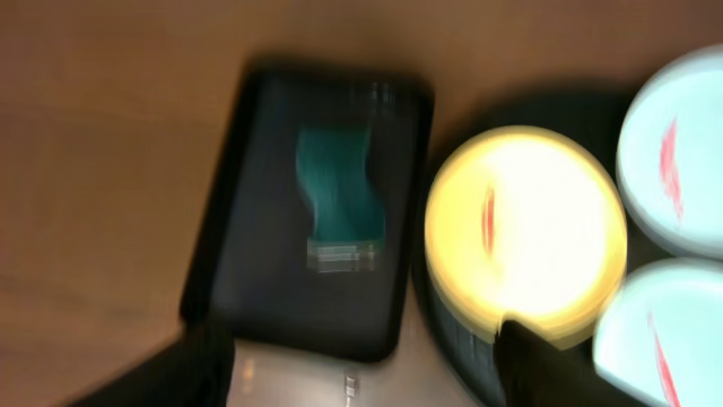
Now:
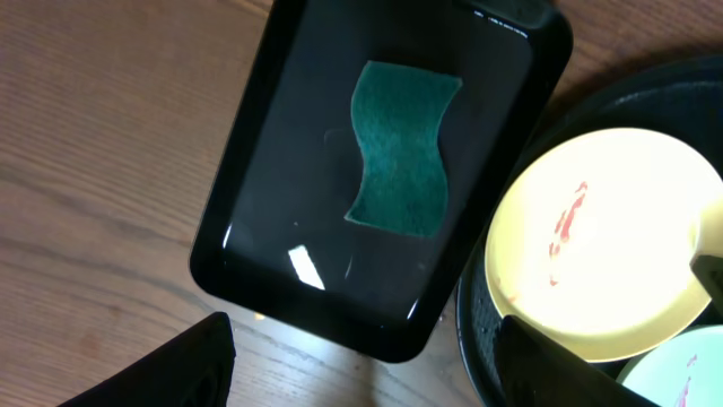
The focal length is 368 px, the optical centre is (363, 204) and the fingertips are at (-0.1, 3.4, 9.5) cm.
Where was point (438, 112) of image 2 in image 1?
[360, 154]
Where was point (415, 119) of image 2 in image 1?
[343, 162]
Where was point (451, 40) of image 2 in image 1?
[358, 110]
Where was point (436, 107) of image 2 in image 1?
[357, 151]
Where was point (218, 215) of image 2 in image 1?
[203, 274]
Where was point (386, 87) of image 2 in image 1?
[317, 145]
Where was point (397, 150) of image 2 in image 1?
[336, 186]
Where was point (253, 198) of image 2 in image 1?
[232, 258]
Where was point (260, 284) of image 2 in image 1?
[247, 327]
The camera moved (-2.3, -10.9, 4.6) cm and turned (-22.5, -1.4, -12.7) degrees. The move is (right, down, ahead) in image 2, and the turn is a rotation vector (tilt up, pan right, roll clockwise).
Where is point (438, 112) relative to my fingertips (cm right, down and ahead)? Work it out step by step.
In image 1: (360, 154)
Lens distortion: small
Corrected for the turn = (360, 154) rotated by (22.5, 1.4, 12.7) degrees = (400, -7)
Disparity in y = -7 − 112 = -119 px
Pixels from centre = -7 − 204 = -211 px
Depth = (focal length × move down − pixels from centre × move ahead) ÷ disparity = (368 × (-10.9) − (-211) × 4.6) ÷ (-119) = (-4011.2 − (-970.6)) ÷ (-119) = -3040.6 ÷ (-119) = 25.6 cm
Right of the camera = (x − centre x) × depth ÷ focal length = (438 − 363) × 25.6 ÷ 368 = 5.2 cm
Down from the camera = (y − centre y) × depth ÷ focal length = (112 − 204) × 25.6 ÷ 368 = -6.4 cm
From the fingertips = (right, down, depth) − fingertips = (5.2, -6.4, 25.6) − (-0.1, 3.4, 9.5) = (5.3, -9.8, 16.1) cm
If I closed now, would that point be between the fingertips? no
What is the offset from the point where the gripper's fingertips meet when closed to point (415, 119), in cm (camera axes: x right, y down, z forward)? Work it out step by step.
In image 1: (343, 162)
Lens distortion: small
Corrected for the turn = (343, 162) rotated by (22.5, 1.4, 12.7) degrees = (379, -2)
Disparity in y = -2 − 119 = -121 px
Pixels from centre = -2 − 204 = -206 px
Depth = (focal length × move down − pixels from centre × move ahead) ÷ disparity = (368 × (-10.9) − (-206) × 4.6) ÷ (-121) = (-4011.2 − (-947.6)) ÷ (-121) = -3063.6 ÷ (-121) = 25.3 cm
Right of the camera = (x − centre x) × depth ÷ focal length = (415 − 363) × 25.3 ÷ 368 = 3.6 cm
Down from the camera = (y − centre y) × depth ÷ focal length = (119 − 204) × 25.3 ÷ 368 = -5.8 cm
From the fingertips = (right, down, depth) − fingertips = (3.6, -5.8, 25.3) − (-0.1, 3.4, 9.5) = (3.7, -9.2, 15.8) cm
If I closed now, would that point be between the fingertips? no
